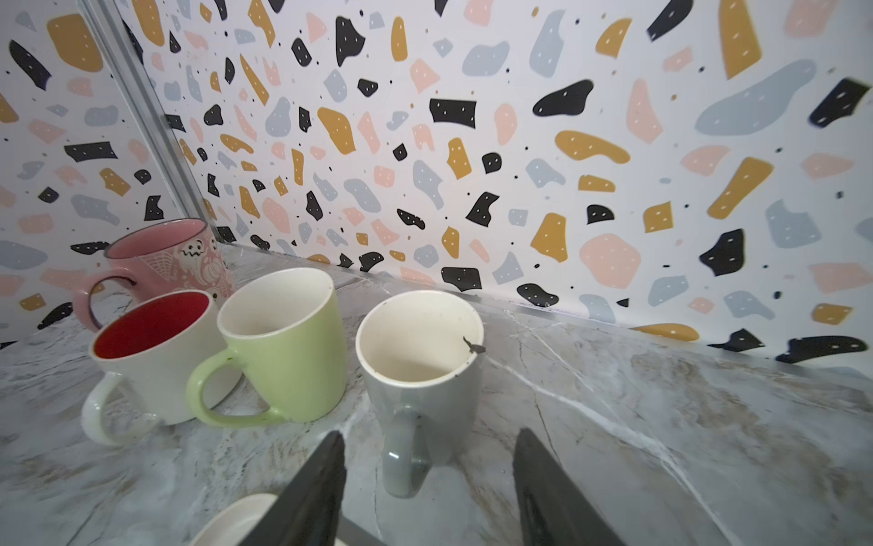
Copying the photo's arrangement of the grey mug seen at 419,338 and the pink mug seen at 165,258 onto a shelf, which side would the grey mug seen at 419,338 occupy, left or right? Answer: right
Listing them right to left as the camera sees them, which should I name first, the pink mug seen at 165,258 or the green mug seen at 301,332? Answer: the green mug
